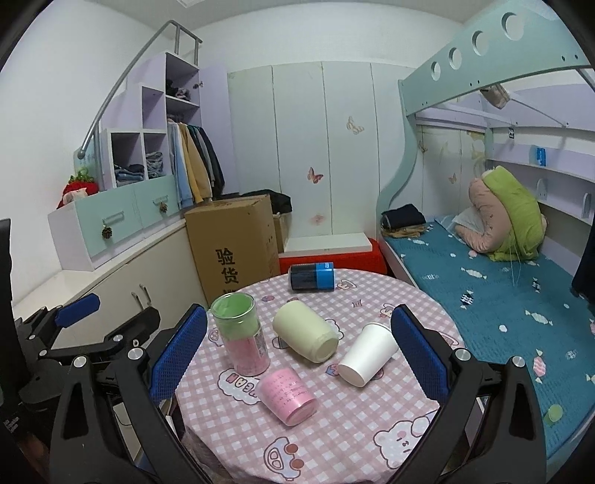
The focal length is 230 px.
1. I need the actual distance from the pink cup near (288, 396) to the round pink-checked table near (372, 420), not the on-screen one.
12.5 cm
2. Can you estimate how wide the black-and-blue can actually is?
7.2 cm
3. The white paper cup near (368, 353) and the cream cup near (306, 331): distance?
10.7 cm
